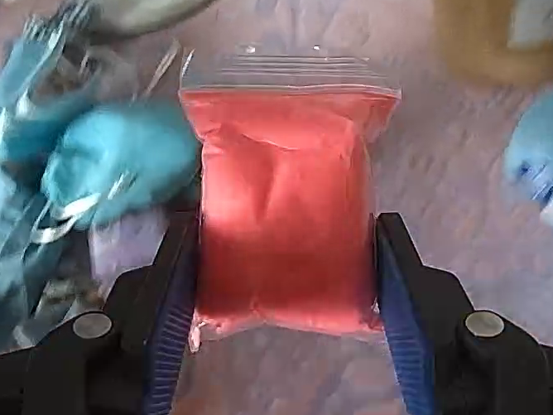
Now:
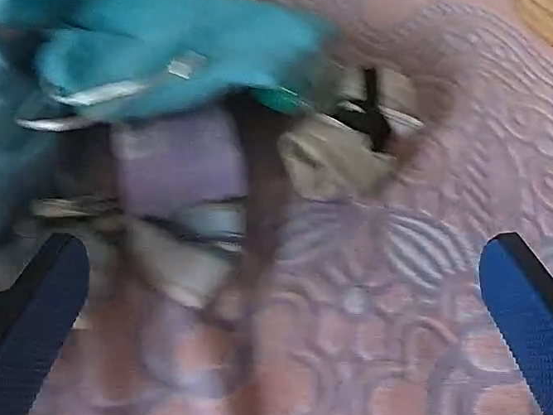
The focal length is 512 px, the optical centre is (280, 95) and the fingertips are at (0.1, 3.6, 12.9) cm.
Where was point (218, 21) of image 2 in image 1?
[145, 140]
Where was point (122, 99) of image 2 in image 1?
[90, 210]
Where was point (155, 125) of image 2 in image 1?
[113, 225]
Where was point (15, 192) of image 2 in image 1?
[32, 282]
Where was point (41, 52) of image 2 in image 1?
[43, 174]
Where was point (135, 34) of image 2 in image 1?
[95, 156]
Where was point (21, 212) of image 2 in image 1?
[39, 294]
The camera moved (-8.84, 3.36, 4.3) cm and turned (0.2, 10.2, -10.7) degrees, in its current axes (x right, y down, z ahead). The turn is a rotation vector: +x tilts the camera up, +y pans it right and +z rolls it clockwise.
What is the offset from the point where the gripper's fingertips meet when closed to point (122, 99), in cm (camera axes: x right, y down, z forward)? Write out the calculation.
Match in image 1: (90, 210)
Lens distortion: too large to triangulate
Depth by eye ≈ 16.7 cm
Right of the camera ≈ -5.3 cm
Down from the camera ≈ 0.2 cm
Offset = (right, down, depth) - fingertips = (-5.3, 0.2, 16.7) - (0.1, 3.6, 12.9) = (-5.4, -3.4, 3.8) cm
Would the fingertips close on that exact spot? no
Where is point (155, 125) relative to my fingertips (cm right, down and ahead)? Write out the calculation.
Match in image 1: (113, 225)
Lens distortion: too large to triangulate
Depth by eye ≈ 17.0 cm
Right of the camera = (x - centre x) × depth / focal length = (155 - 280) × 17.0 / 512 = -4.2 cm
Down from the camera = (y - centre y) × depth / focal length = (125 - 95) × 17.0 / 512 = 1.0 cm
Offset = (right, down, depth) - fingertips = (-4.2, 1.0, 17.0) - (0.1, 3.6, 12.9) = (-4.3, -2.6, 4.1) cm
Would the fingertips close on that exact spot? no
